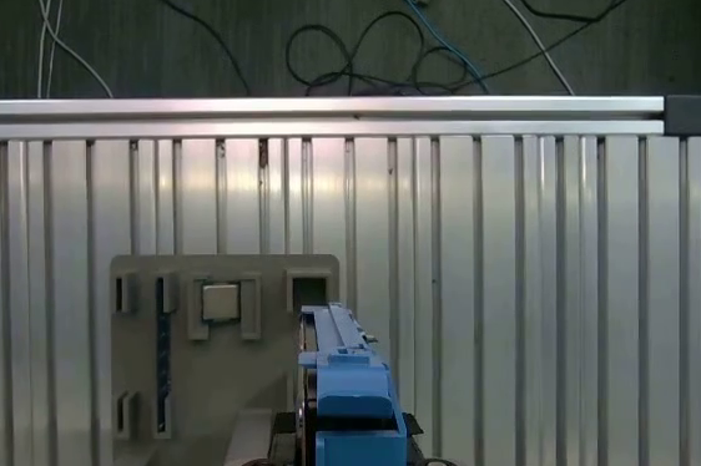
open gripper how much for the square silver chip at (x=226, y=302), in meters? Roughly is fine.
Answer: 0.03 meters.
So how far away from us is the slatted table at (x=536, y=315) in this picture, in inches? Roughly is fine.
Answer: 18 inches.
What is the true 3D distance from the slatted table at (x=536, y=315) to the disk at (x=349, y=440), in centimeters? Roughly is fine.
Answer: 41 centimeters.
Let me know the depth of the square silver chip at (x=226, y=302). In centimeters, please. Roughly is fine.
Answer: 44 centimeters.
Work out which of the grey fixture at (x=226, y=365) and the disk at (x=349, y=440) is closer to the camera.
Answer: The disk.
